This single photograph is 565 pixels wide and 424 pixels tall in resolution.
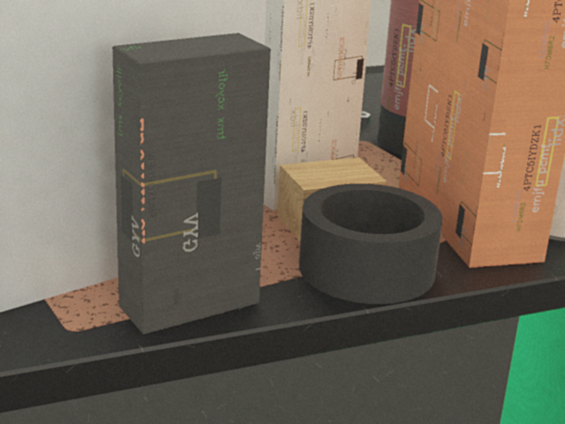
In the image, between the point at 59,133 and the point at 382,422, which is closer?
the point at 59,133

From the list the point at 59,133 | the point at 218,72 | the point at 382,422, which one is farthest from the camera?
the point at 382,422

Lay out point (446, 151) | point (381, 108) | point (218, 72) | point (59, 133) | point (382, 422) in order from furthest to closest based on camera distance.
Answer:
point (382, 422) → point (381, 108) → point (446, 151) → point (59, 133) → point (218, 72)

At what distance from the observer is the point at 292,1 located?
2.368 ft

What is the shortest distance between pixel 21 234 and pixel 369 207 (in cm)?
26.2

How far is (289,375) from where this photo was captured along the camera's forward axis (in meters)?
1.800

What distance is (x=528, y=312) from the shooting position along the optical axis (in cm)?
71.3

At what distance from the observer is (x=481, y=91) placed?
0.680 metres

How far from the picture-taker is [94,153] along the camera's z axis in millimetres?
627

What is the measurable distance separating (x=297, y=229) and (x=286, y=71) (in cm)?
12.4

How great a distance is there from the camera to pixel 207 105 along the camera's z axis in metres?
0.568

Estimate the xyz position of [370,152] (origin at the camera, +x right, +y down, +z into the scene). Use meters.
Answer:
(0.086, -0.058, 0.927)

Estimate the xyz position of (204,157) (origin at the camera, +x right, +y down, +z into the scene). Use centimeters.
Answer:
(-4.8, -3.3, 58.2)

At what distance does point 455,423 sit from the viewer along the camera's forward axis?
1693mm

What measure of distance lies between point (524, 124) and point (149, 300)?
29.2 cm

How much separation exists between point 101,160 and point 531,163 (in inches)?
12.09

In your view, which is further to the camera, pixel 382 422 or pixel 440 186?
pixel 382 422

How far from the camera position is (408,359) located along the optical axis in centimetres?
187.3

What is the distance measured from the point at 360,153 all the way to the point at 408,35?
12.2cm

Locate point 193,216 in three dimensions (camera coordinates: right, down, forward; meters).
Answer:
(-0.056, 0.003, 0.595)

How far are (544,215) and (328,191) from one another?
163 mm

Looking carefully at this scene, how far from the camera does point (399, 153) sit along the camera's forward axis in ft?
3.039
